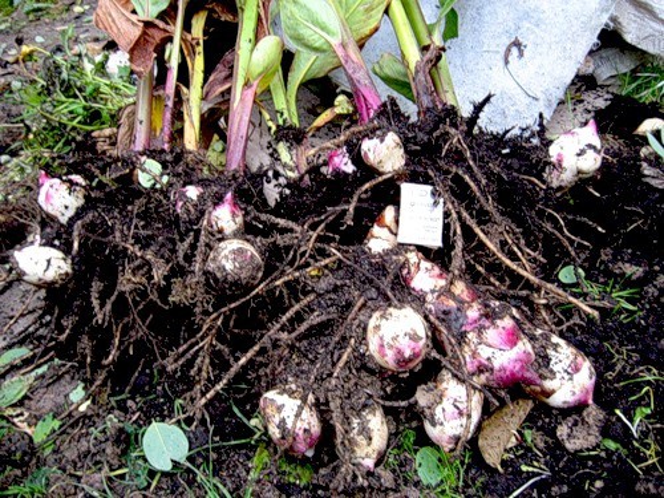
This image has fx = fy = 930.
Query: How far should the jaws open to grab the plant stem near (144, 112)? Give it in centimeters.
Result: 1.6 cm
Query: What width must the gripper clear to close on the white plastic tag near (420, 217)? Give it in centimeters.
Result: 3.8 cm
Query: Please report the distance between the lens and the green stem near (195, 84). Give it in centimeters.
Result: 94.9 cm
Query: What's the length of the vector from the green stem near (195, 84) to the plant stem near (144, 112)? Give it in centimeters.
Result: 6.0 cm
